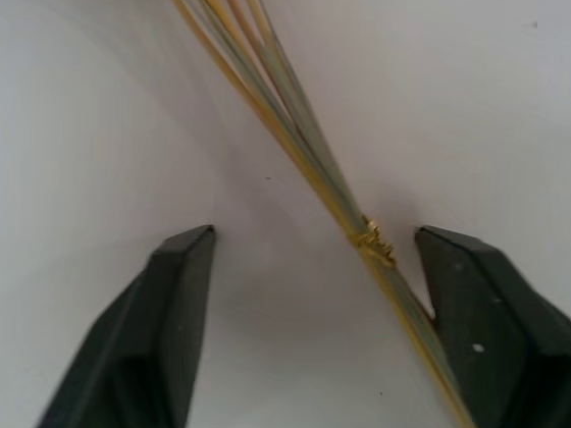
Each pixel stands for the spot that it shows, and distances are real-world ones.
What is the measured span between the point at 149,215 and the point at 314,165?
0.046 metres

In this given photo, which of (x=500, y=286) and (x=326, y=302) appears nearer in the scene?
(x=500, y=286)

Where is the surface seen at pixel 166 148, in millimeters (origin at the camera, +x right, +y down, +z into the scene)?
(-31, -17, 105)

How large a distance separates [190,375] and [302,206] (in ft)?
0.166

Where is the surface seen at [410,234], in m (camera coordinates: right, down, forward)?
(0.033, 0.006, 0.108)

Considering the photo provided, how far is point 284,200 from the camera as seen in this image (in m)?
0.107

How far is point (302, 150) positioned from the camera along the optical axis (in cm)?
10.3

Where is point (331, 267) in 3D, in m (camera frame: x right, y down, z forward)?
(0.013, 0.014, 0.108)

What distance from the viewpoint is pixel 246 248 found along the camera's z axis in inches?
4.25

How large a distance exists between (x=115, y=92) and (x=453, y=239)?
9.1cm

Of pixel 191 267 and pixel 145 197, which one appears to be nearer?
pixel 191 267

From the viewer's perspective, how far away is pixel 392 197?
0.353 feet

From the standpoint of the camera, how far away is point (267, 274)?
0.108m

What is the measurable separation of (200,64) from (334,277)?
66 millimetres

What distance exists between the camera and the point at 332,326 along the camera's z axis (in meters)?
0.108

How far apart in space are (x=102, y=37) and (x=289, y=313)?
8.7cm

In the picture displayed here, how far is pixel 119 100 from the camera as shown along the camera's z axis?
10.3 centimetres

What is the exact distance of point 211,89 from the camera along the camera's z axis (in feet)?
0.339

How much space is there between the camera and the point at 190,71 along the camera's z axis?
103mm
